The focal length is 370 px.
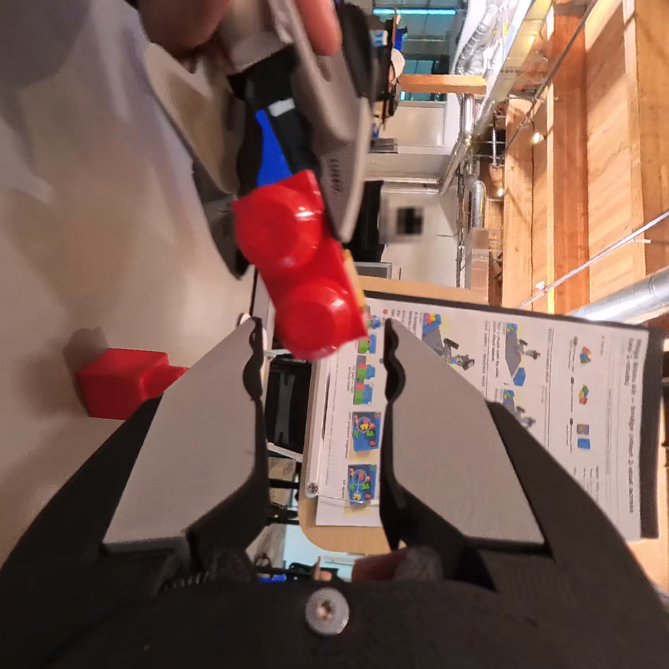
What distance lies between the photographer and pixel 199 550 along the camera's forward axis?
6.1 centimetres

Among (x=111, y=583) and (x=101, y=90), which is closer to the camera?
(x=111, y=583)

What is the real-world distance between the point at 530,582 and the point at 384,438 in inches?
1.44

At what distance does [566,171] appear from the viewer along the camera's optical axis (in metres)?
4.501

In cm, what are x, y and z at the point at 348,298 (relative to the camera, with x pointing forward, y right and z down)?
(14.4, 0.5, -1.3)

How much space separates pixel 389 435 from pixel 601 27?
6.418 m

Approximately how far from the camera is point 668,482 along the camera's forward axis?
104.74 inches

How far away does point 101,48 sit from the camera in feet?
0.702

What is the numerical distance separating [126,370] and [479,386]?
41.4cm

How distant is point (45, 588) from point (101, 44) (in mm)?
270

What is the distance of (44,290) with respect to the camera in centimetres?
17.9

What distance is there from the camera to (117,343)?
0.776 ft

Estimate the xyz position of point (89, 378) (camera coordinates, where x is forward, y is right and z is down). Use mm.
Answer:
(200, -135, 25)

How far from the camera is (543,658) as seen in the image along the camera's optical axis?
44mm

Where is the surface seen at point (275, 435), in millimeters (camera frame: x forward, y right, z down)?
(2088, -343, 594)

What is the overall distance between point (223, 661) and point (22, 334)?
0.185 m

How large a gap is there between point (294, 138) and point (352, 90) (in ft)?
0.353

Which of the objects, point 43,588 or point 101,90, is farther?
point 101,90

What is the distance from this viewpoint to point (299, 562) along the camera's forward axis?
15.369 feet

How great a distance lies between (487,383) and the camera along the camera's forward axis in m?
0.484
